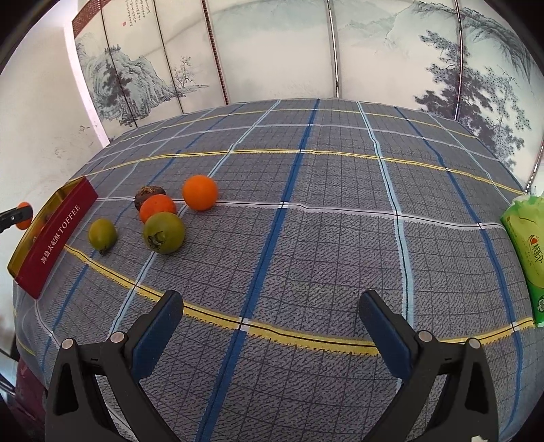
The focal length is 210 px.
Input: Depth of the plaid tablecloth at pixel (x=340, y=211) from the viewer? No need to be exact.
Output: about 17 centimeters
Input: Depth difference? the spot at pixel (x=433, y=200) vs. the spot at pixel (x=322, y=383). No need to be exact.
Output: about 8 centimeters
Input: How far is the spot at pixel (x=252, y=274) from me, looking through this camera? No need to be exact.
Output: about 14 centimeters
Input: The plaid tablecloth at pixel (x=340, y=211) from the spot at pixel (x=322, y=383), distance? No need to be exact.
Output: about 13 centimeters
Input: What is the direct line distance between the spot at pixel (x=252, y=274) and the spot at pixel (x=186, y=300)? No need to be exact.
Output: about 5 centimeters
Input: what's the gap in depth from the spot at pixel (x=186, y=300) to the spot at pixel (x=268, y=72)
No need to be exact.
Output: about 54 centimeters
